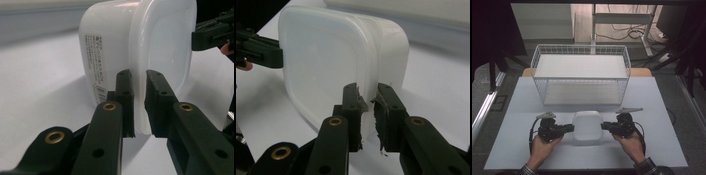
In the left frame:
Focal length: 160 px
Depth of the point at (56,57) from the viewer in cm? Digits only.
18.9

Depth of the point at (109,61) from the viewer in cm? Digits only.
14.1

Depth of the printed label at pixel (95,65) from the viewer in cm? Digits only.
15.5

